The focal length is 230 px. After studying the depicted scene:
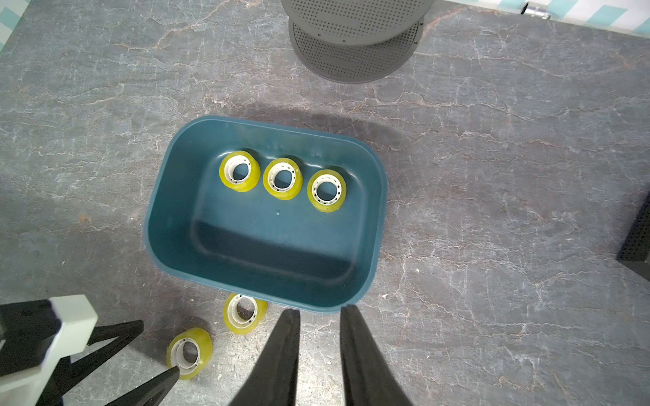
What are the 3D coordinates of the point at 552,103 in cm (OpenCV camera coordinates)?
(29.9, -11.2, 29.1)

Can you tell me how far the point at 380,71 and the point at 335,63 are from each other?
0.215 feet

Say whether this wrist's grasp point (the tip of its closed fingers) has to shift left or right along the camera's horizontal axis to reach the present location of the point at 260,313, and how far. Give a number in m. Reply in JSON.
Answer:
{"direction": "left", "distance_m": 0.069}

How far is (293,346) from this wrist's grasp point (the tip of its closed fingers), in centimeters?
2.3

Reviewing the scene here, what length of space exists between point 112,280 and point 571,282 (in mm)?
558

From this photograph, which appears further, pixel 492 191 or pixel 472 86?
pixel 472 86

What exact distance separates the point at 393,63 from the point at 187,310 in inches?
16.15

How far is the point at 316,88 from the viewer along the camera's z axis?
12.86 inches

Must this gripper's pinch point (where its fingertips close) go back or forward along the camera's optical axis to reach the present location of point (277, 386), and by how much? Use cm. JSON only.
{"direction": "back", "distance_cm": 3.7}

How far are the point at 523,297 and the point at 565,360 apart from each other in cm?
6.6

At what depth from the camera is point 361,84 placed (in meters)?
0.32

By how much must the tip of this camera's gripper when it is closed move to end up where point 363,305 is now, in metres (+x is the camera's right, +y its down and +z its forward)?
(0.050, 0.068, 0.172)

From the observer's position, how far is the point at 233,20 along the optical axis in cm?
36.3

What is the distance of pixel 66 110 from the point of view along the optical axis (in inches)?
14.24

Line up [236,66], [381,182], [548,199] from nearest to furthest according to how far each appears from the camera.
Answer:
1. [381,182]
2. [548,199]
3. [236,66]

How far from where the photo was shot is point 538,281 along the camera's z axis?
0.838 feet

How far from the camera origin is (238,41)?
0.35 m

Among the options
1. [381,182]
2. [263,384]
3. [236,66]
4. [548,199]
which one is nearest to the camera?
[263,384]

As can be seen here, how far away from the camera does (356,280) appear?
0.797 ft

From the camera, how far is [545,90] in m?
0.29

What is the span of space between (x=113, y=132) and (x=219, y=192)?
0.661 ft

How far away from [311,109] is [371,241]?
19.3cm

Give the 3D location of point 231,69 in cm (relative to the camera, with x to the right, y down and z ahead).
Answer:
(-13.5, -18.0, 34.6)

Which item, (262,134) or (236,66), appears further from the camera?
(236,66)

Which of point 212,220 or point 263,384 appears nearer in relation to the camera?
point 263,384

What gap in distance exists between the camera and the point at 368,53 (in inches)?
12.79

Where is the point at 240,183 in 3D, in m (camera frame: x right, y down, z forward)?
(-0.102, -0.016, 0.289)
